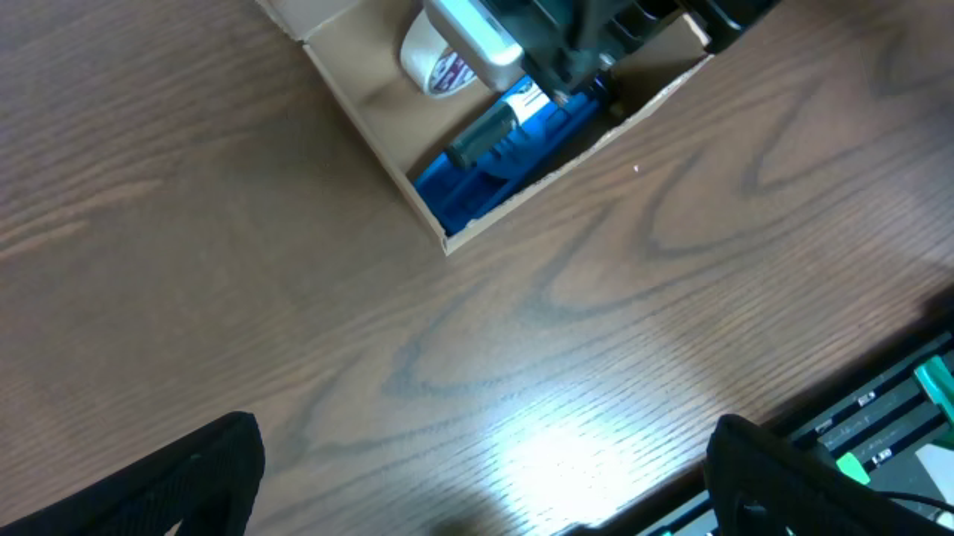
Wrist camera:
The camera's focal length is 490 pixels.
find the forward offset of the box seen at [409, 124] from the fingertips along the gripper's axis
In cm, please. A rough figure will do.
30 cm
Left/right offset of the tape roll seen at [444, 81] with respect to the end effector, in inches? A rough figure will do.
left: 1 in
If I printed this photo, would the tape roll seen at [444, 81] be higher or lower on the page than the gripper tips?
higher
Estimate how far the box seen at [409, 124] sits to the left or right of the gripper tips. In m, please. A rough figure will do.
left: 0.05 m
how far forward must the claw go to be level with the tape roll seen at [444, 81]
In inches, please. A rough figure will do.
12 in
